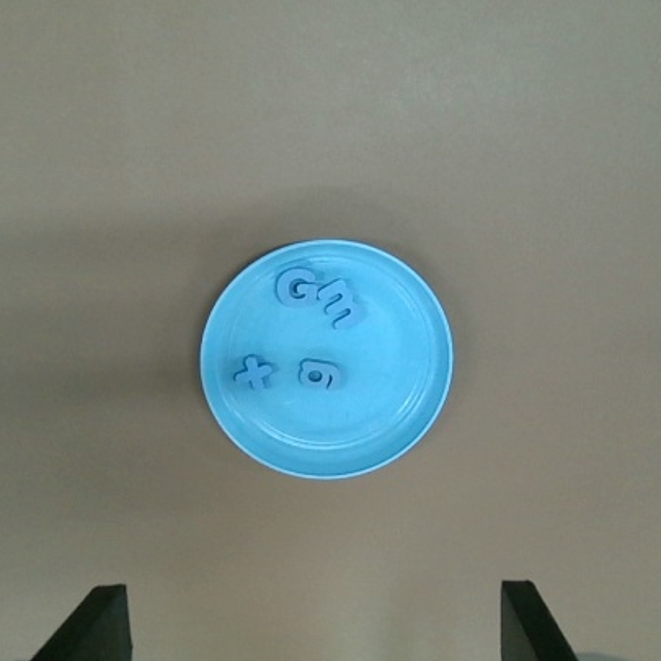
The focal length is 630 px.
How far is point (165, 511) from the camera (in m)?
0.550
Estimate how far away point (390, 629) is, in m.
0.613
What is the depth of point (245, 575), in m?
0.578
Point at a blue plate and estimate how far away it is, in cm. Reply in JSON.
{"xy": [328, 345], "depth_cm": 51.1}
